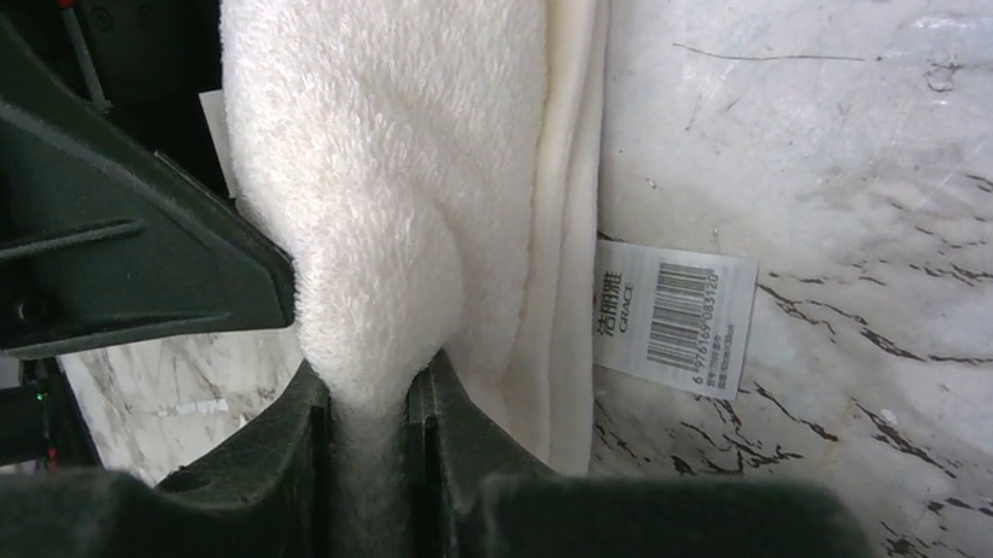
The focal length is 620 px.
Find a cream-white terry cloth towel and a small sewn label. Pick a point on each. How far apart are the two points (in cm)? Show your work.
Cream-white terry cloth towel: at (404, 40), depth ~ 12.1 cm
Small sewn label: at (671, 293), depth ~ 13.5 cm
Gap across the image ~ 7.7 cm
Depth gap = 13.5 - 12.1 = 1.4 cm
Total distance = sqrt(gap across the image**2 + depth gap**2) = sqrt(7.7**2 + 1.4**2) = 7.8 cm
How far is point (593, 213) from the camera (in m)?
0.145
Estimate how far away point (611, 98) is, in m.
0.143
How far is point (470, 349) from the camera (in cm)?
13.6
